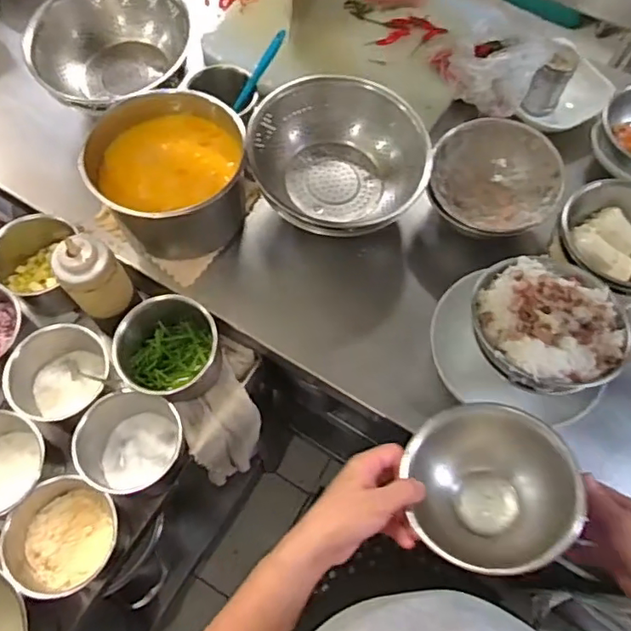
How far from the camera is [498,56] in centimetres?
70.4

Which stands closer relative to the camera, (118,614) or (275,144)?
(275,144)

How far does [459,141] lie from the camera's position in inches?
30.19

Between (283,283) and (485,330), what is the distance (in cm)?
27.7

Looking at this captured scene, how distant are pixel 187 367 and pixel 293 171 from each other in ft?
0.98

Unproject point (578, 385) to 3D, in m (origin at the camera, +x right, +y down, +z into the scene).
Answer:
(0.267, 0.071, 0.573)

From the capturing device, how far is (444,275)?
0.79 metres

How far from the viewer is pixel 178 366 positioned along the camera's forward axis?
2.408ft

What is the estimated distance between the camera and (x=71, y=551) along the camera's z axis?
64.5 centimetres

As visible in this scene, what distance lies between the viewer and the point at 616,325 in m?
0.61

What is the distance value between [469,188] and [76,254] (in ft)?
1.72

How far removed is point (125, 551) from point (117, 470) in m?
0.10

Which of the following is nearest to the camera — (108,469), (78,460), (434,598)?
(434,598)

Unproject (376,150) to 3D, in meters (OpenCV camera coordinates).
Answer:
(0.082, -0.221, 0.759)

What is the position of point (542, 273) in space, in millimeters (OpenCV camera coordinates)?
(252, -47, 628)

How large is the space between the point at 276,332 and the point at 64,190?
37.0 centimetres

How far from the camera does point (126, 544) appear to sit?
660mm

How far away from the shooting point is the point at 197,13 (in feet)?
3.06

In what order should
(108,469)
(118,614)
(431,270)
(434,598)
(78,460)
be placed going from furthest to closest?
1. (118,614)
2. (431,270)
3. (108,469)
4. (78,460)
5. (434,598)

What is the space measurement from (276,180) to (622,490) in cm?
56.1

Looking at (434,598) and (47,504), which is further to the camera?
(47,504)

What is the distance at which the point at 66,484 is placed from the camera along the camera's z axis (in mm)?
653

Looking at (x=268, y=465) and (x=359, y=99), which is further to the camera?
(x=268, y=465)
